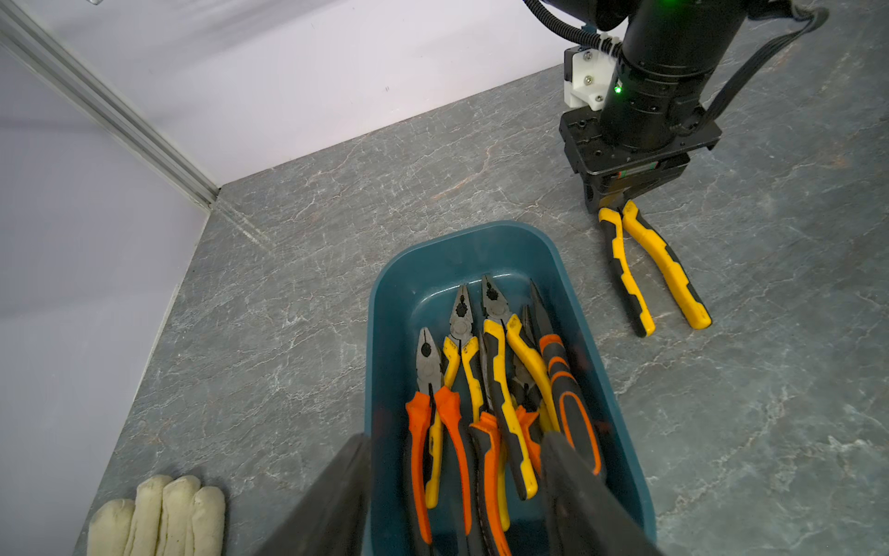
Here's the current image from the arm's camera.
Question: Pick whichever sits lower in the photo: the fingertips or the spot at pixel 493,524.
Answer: the spot at pixel 493,524

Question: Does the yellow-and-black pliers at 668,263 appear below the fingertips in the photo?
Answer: no

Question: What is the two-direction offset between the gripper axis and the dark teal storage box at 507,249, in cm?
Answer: 6 centimetres right and 3 centimetres down

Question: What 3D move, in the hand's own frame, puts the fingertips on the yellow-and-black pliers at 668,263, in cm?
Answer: 19 centimetres right, 3 centimetres down and 18 centimetres forward

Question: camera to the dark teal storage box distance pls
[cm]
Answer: 31 centimetres

